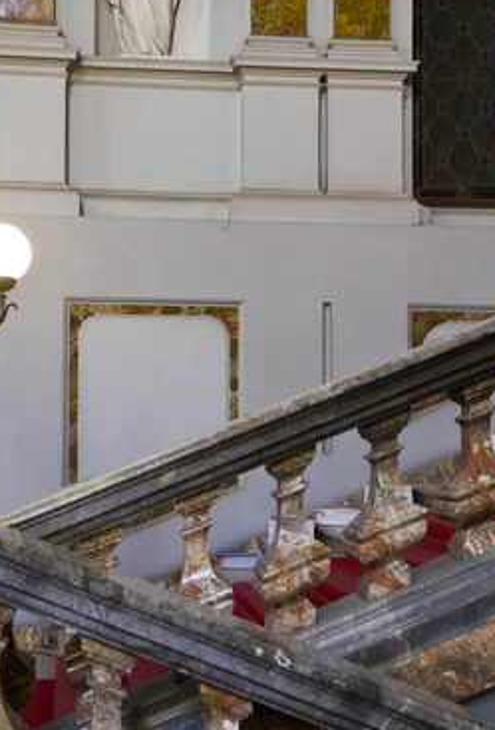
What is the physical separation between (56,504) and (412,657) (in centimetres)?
95

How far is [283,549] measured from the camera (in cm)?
256

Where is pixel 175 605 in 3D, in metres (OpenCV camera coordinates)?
(-0.15, 0.51, 2.28)

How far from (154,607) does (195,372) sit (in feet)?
10.5

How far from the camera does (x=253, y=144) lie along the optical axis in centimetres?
557

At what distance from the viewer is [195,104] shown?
5614 mm

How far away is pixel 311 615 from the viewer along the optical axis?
2587mm

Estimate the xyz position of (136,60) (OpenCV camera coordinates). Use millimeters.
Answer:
(-585, -1599, 5539)

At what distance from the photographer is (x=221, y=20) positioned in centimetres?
566

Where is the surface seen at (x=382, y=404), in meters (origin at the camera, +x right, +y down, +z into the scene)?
(0.33, 0.10, 2.62)

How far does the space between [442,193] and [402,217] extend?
52 centimetres

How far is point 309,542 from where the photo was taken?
2562 millimetres

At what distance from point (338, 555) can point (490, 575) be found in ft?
5.59

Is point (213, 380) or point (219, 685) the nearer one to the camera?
point (219, 685)

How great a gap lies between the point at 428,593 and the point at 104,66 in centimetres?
378

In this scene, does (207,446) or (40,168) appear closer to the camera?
(207,446)

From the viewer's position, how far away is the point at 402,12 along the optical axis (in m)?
5.77

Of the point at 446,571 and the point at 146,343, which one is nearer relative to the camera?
the point at 446,571

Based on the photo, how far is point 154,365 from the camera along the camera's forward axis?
17.7ft

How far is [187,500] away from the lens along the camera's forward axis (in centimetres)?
262

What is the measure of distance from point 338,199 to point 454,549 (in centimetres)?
316
